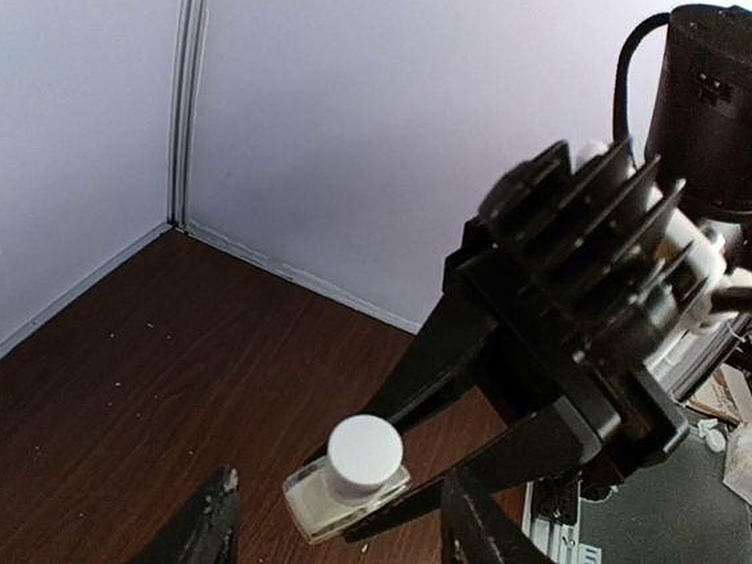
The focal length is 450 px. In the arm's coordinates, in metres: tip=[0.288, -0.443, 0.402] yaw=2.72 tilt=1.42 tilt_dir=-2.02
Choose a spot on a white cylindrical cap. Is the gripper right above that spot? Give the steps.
White cylindrical cap: at (366, 447)
Spot straight below the gripper: (342, 490)
Error right in the image ≈ 0.002 m
Error up in the image ≈ 0.004 m
Image right, in the arm's axes = (cos(yaw), sin(yaw)) = (cos(2.72), sin(2.72)) = (-0.912, 0.409)
Image up, in the arm's axes = (-sin(yaw), cos(yaw)) = (-0.409, -0.912)
Move = error right × image right + error up × image up = 0.002 × (-0.912, 0.409) + 0.004 × (-0.409, -0.912) = (-0.003, -0.003) m
Target = tip + move = (0.288, -0.443) + (-0.003, -0.003) = (0.285, -0.446) m
Length of the move = √((-0.003)² + (-0.003)²) = 0.004 m
Lined up (within 0.02 m)? 0.004 < 0.02, so yes
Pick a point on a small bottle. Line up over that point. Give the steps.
Small bottle: at (359, 476)
Spot straight below the gripper: (342, 490)
Error right in the image ≈ 0.000 m
Error up in the image ≈ -0.003 m
Image right, in the arm's axes = (cos(yaw), sin(yaw)) = (cos(2.72), sin(2.72)) = (-0.912, 0.409)
Image up, in the arm's axes = (-sin(yaw), cos(yaw)) = (-0.409, -0.912)
Move = error right × image right + error up × image up = 0.000 × (-0.912, 0.409) + (-0.003) × (-0.409, -0.912) = (0.001, 0.003) m
Target = tip + move = (0.288, -0.443) + (0.001, 0.003) = (0.289, -0.440) m
Length of the move = √(0.001² + 0.003²) = 0.003 m
Lined up to begin with (within 0.02 m)? 0.003 < 0.02, so yes
